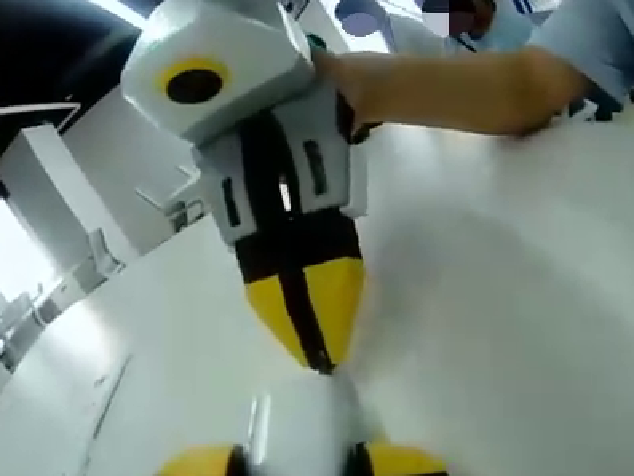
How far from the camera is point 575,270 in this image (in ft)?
0.46

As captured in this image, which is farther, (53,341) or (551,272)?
(53,341)

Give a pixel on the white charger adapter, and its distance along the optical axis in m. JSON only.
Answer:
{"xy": [299, 433], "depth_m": 0.098}

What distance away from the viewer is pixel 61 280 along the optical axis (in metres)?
2.33

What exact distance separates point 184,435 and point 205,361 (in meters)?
0.07

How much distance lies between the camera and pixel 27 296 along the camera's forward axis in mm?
1785

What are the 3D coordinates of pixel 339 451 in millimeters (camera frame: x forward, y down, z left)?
(92, 67, -8)

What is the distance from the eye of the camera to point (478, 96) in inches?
10.70

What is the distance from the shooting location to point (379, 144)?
1.757ft

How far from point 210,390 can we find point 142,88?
0.18 m

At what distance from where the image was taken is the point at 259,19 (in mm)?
110

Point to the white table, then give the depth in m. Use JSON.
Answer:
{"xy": [574, 355], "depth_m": 0.104}

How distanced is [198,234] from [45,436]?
43.5 cm

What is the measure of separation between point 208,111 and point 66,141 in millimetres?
5413

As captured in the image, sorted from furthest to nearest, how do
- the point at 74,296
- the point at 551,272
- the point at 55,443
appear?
the point at 74,296, the point at 55,443, the point at 551,272

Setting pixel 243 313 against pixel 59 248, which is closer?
pixel 243 313

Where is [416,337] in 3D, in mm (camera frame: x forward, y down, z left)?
(160, 49, -51)

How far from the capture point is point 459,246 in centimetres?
20.8

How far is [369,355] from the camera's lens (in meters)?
0.16
